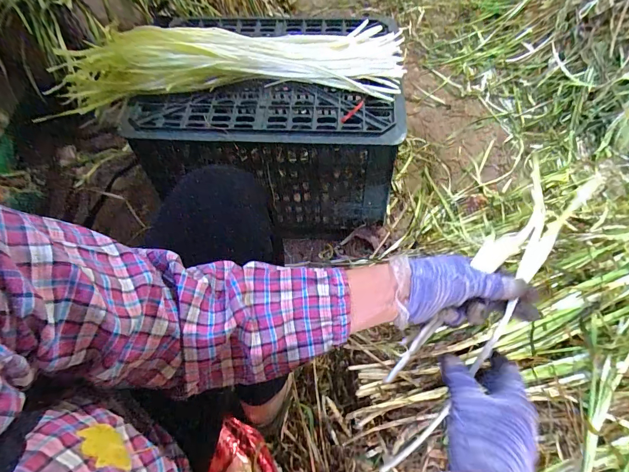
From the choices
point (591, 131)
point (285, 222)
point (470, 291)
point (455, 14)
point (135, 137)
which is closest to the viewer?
point (470, 291)

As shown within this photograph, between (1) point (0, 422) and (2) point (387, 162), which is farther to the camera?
(2) point (387, 162)

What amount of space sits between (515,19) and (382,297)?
1205 millimetres

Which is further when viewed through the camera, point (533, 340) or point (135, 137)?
point (135, 137)

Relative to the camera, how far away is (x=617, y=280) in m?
0.544

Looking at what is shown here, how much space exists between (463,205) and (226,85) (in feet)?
1.903

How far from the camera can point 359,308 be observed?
0.358 m

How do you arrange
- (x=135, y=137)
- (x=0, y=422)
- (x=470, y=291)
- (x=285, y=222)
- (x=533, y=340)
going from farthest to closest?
(x=285, y=222) → (x=135, y=137) → (x=533, y=340) → (x=470, y=291) → (x=0, y=422)

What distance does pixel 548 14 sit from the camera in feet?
3.514

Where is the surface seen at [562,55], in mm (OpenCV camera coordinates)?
(702, -511, 1031)

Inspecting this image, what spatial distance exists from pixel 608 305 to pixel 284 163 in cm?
55.6

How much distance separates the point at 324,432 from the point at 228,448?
155 mm

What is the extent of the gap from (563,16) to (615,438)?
1.071 meters

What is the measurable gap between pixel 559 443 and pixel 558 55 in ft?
3.378

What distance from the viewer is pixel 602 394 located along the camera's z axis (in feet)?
1.596

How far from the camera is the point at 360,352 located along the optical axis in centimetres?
61.7

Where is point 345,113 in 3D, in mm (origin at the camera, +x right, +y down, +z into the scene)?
(55, -214, 636)

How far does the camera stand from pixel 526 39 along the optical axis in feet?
3.604

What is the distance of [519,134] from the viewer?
1.008 m

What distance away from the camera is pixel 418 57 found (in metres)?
1.203

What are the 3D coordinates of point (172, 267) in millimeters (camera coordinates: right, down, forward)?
(-127, 28, 327)

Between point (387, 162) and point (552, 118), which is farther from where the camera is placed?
point (552, 118)

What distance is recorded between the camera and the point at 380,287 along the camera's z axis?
353mm
